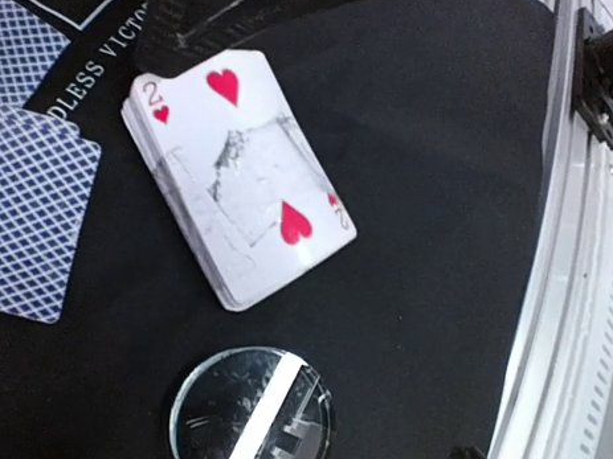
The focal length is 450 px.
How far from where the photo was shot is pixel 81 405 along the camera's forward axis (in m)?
0.12

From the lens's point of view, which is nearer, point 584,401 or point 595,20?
point 584,401

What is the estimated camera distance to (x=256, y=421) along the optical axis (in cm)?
14.6

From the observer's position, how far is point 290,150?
0.16 m

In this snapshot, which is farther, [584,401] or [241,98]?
[584,401]

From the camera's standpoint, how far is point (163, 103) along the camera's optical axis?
144mm

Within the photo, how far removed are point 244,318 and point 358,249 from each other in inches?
2.28

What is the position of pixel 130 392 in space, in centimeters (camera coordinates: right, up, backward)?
(-5.8, -5.2, -13.3)

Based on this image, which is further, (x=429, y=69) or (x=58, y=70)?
(x=429, y=69)

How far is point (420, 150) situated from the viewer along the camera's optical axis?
22.0 cm

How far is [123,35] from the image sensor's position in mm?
160

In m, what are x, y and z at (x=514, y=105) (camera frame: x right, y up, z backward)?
(0.141, 0.086, -0.278)

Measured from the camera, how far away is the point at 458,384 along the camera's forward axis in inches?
7.79

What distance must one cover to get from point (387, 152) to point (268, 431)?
0.13m

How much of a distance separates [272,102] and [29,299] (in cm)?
10.9

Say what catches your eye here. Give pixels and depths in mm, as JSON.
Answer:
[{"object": "matte black mat", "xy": [445, 155], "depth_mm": 229}, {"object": "glassy round button", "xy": [250, 430], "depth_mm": 144}]

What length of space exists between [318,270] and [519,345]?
5.21 inches

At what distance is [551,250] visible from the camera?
0.26 metres
